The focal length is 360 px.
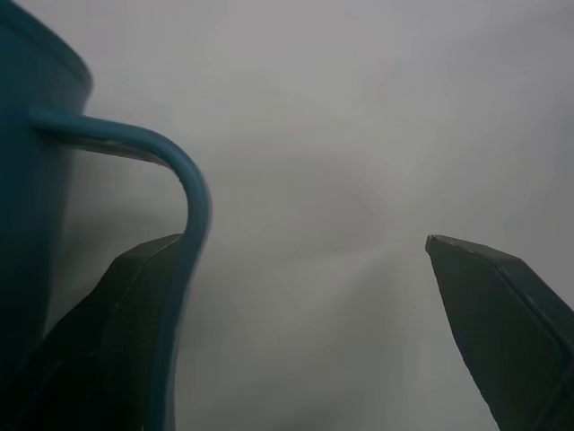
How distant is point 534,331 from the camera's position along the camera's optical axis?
6.1cm

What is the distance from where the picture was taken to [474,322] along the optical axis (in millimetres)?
78

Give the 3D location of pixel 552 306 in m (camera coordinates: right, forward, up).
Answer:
(0.047, 0.062, -0.016)

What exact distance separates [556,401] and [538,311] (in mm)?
14

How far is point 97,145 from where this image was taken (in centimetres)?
7.6

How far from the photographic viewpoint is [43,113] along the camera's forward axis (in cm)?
6.6

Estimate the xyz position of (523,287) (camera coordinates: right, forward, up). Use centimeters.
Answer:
(4.4, 6.6, -1.3)

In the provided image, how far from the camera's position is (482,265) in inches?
2.98

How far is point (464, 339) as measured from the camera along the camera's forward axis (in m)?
0.082

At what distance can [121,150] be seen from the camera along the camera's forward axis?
3.16 inches

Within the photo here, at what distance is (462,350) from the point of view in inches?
3.26

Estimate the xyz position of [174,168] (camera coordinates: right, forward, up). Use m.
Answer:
(-0.023, 0.073, 0.010)

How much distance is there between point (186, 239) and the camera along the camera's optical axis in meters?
0.076
